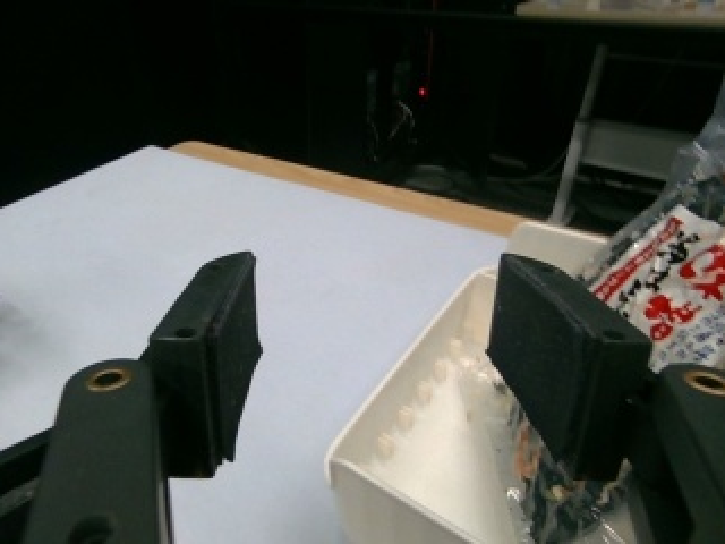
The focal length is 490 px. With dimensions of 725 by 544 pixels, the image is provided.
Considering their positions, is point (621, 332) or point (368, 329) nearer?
point (621, 332)

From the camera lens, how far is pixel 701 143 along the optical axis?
0.297 metres

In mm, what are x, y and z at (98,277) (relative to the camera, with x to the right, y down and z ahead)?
(-259, 6, 467)

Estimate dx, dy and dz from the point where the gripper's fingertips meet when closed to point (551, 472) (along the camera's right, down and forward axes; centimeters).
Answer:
(8.6, 8.7, 12.2)

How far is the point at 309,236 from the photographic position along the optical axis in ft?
1.706

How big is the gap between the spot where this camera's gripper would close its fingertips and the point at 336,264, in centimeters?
37.0

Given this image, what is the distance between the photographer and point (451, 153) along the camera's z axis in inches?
80.72

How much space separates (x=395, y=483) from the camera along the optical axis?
0.962 feet

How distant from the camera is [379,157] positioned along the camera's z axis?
6.418ft

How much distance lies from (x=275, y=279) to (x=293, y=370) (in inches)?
4.62

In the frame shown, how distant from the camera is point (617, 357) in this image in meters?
0.074

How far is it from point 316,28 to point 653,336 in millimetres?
1469

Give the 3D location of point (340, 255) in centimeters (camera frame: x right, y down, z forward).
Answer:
(-2.2, -1.7, 49.4)

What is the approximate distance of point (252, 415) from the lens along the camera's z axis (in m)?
0.338

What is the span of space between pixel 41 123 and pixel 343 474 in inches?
50.96

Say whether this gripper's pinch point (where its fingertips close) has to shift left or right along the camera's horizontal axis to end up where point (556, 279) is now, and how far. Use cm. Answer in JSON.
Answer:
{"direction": "right", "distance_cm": 3.4}

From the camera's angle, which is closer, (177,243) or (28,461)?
(28,461)

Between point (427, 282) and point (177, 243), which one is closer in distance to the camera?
point (427, 282)

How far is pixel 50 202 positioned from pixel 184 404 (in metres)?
0.644

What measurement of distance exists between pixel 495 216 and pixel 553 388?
518 mm

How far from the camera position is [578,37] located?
100.0 centimetres

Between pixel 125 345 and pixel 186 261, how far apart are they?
0.396 feet

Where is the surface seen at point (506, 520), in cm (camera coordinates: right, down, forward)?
(7.9, 13.6, 27.4)

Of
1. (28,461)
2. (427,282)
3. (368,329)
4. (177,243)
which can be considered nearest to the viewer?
(28,461)

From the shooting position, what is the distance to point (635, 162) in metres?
1.538

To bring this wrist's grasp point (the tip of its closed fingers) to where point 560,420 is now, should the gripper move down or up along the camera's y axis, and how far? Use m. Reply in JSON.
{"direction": "down", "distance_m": 0.018}

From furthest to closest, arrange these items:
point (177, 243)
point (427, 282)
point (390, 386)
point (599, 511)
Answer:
1. point (177, 243)
2. point (427, 282)
3. point (390, 386)
4. point (599, 511)
